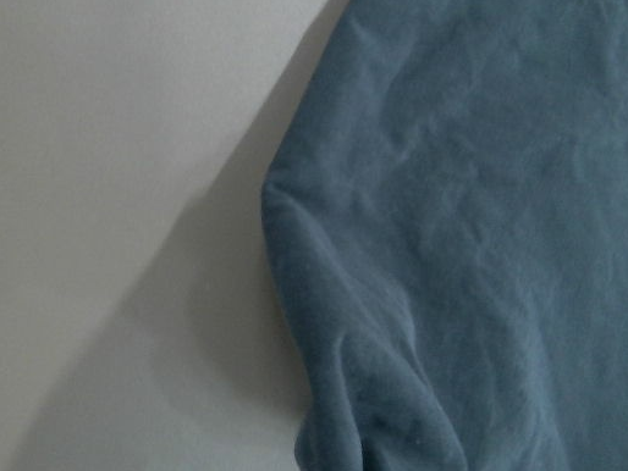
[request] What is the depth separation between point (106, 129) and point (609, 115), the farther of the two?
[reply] 94 mm
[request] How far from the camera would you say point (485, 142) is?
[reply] 259 mm
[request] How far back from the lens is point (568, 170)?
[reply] 278 mm
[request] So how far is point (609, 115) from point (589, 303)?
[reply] 95 mm
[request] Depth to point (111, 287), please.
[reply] 200 mm
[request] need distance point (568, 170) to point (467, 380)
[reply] 117 mm
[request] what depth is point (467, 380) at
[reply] 241 mm
